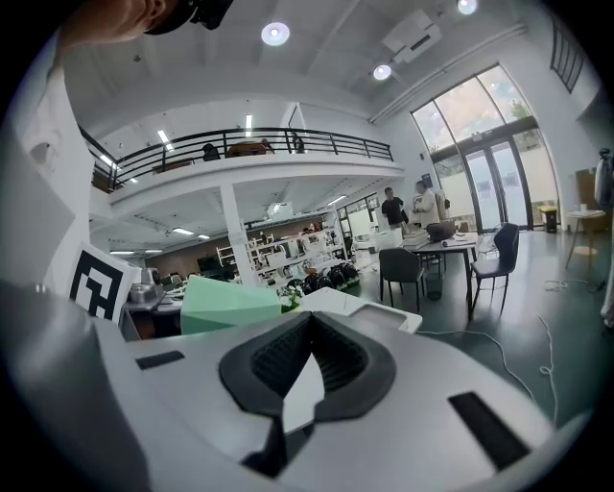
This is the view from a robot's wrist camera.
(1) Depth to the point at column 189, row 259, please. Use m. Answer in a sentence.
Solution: The estimated depth of the point at column 189, row 259 from the camera is 5.97 m.
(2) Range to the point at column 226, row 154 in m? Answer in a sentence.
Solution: Looking through the camera, the point at column 226, row 154 is about 2.49 m away.
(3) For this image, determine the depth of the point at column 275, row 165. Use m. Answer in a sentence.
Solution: The picture puts the point at column 275, row 165 at a depth of 2.56 m.
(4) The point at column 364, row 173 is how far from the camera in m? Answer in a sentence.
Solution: From the lens, the point at column 364, row 173 is about 3.47 m away.
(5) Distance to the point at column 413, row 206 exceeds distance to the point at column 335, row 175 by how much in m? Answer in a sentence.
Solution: Taking the point at column 335, row 175 as the reference, the point at column 413, row 206 is farther away by 1.08 m.
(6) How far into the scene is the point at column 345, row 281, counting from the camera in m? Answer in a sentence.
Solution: Measured from the camera, the point at column 345, row 281 is 2.58 m away.
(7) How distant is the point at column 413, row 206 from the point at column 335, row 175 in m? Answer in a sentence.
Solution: A straight line from the point at column 335, row 175 to the point at column 413, row 206 would be 3.09 m long.
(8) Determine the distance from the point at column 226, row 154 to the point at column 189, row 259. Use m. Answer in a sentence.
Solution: A straight line from the point at column 226, row 154 to the point at column 189, row 259 would be 6.17 m long.
